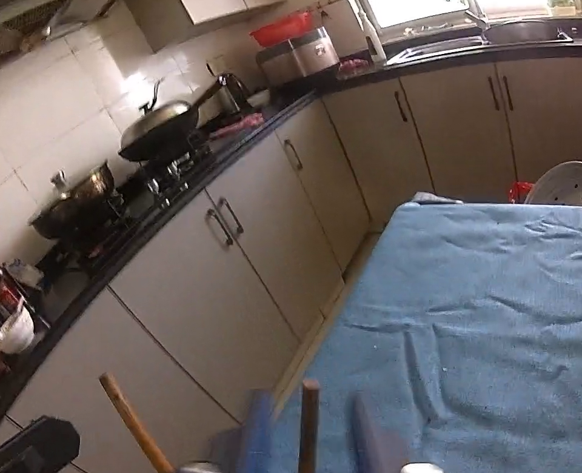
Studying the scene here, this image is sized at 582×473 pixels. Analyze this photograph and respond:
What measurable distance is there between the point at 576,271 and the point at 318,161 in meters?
1.229

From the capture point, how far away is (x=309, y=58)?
1.411 m

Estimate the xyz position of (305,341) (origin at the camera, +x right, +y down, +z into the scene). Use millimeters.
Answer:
(56, 398, 1375)

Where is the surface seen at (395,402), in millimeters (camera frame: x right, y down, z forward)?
(91, 141, 289)

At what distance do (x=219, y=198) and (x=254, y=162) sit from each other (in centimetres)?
19.5

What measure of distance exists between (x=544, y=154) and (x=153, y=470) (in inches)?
65.27

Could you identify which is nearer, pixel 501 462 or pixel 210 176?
pixel 501 462

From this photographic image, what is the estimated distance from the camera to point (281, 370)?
1262 millimetres

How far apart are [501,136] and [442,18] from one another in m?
0.818

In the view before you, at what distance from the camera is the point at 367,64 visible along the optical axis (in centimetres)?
155.2

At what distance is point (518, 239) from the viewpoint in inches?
15.21

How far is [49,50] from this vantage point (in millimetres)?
1098

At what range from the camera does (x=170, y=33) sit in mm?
1386

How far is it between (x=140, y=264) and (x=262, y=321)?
0.485 metres

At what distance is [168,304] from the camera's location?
0.919 metres

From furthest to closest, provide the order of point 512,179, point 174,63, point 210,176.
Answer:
1. point 174,63
2. point 512,179
3. point 210,176

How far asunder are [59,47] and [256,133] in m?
0.915

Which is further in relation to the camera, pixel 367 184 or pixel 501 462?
pixel 367 184

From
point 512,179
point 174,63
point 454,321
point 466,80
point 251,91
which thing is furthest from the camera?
point 251,91

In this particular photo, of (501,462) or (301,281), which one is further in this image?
(301,281)

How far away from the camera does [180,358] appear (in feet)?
3.062

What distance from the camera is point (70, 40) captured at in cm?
116.7

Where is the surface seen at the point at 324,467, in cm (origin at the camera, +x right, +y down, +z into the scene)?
(2.7, 18.9, 26.4)
